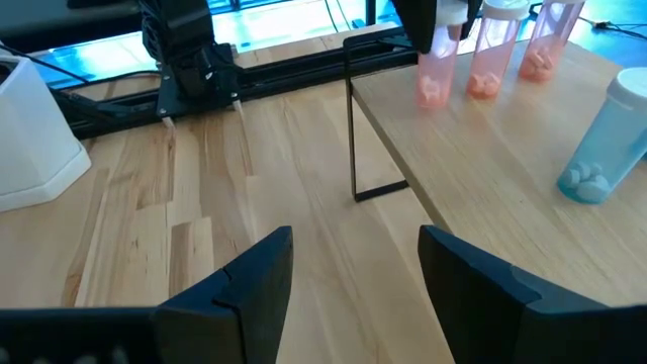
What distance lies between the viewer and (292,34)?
2.75 metres

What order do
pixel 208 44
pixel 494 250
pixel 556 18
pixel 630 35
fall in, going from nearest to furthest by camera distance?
pixel 494 250
pixel 556 18
pixel 208 44
pixel 630 35

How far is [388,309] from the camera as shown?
0.28m

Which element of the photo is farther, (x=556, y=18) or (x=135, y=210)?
(x=135, y=210)

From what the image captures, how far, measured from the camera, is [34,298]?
0.32 metres

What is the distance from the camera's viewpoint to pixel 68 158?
415mm

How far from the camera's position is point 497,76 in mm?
229

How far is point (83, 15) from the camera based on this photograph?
0.70 meters

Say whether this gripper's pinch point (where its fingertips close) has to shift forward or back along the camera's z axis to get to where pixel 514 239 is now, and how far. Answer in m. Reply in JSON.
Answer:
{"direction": "forward", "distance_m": 0.047}

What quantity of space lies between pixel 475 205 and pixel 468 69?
0.14m

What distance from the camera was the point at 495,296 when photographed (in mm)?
66

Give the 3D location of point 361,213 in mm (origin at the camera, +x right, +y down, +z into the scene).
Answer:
(34, 34, 357)

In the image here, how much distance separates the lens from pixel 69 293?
0.32 meters

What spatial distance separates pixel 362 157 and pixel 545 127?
0.760ft

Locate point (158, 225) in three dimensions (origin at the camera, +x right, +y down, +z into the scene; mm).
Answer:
(-194, 49, 367)

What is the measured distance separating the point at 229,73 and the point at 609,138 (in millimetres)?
503

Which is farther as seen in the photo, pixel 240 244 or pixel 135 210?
pixel 135 210

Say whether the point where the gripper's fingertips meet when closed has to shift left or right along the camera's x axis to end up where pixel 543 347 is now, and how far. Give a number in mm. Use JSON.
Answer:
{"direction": "right", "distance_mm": 25}

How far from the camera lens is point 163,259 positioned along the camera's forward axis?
0.34m

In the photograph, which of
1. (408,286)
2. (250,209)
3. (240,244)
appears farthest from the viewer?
(250,209)

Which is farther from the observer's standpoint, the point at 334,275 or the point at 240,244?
the point at 240,244

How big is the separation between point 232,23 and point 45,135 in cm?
305.3

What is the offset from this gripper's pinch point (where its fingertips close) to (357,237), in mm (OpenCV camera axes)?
(17, 38, 228)

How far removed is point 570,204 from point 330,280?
203 millimetres

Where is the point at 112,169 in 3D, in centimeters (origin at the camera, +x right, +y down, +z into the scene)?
(-29.4, -1.7, 43.9)

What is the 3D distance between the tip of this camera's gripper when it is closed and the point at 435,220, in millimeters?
81

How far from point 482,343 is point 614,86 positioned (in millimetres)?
128
